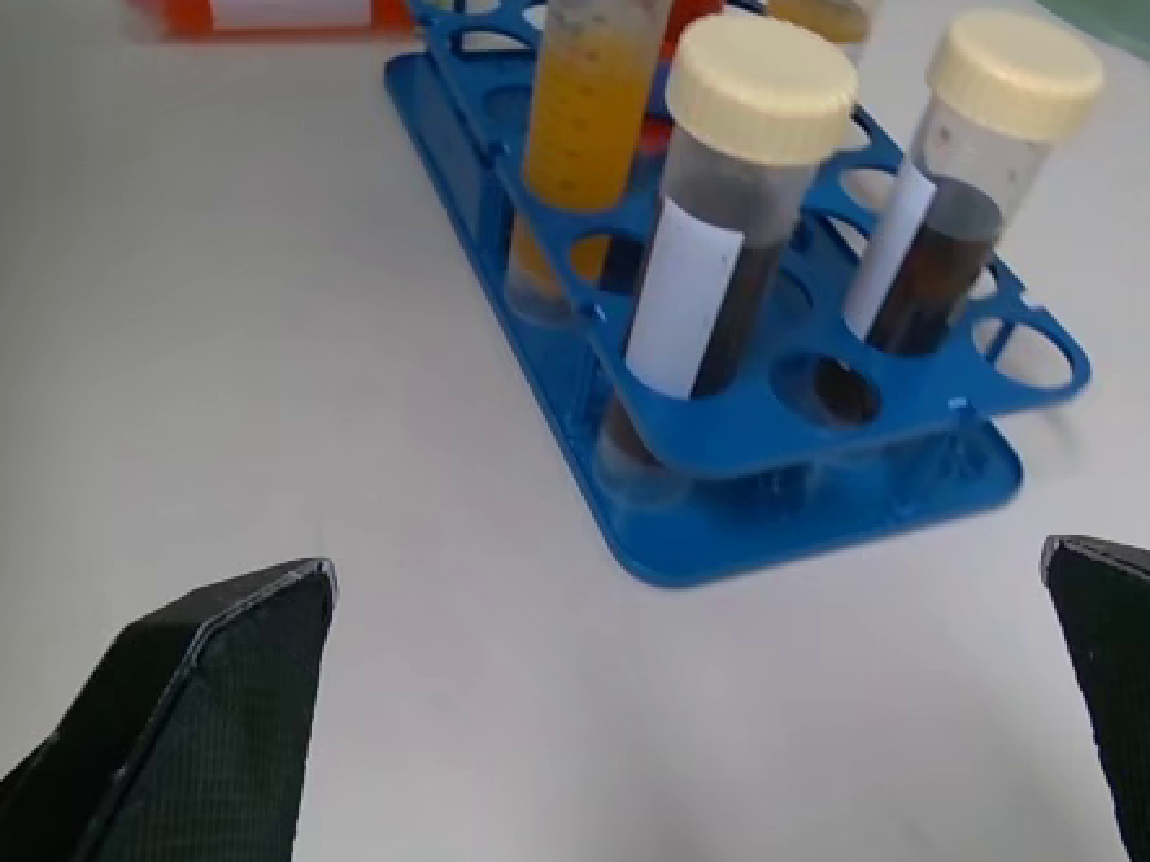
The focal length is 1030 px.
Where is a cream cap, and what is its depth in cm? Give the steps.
Position in the image: (759, 89)
Endpoints: (674, 66), (850, 114)
Size in the image = sqrt((850 - 674)^2 + (114 - 66)^2) = 182 px
Real size ≈ 3.3 cm
Distance from the camera = focal length * real size / size in the image = 1030 * 3.3 / 182 = 18.7 cm
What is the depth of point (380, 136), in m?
0.35
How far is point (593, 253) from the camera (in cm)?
26.4
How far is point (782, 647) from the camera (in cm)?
24.9
